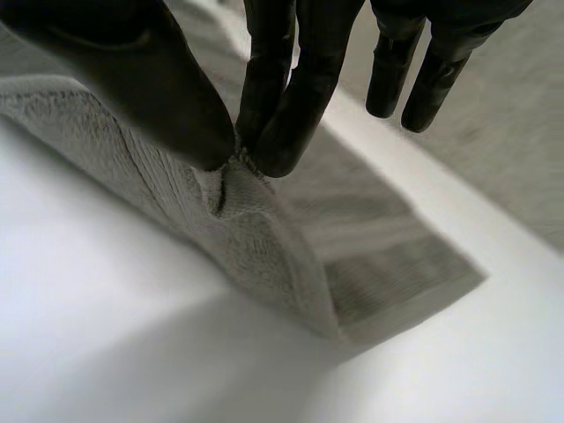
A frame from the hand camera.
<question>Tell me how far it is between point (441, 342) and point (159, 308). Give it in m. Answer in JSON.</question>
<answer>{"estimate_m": 0.201}</answer>
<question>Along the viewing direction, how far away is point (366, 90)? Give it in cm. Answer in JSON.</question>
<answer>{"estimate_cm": 74.2}</answer>
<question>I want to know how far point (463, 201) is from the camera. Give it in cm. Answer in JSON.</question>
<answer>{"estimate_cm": 55.5}</answer>
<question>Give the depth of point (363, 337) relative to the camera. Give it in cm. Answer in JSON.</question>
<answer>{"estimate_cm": 22.4}</answer>
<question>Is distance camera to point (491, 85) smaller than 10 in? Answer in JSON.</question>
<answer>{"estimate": false}</answer>
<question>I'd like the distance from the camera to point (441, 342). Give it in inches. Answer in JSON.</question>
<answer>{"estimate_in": 9.9}</answer>
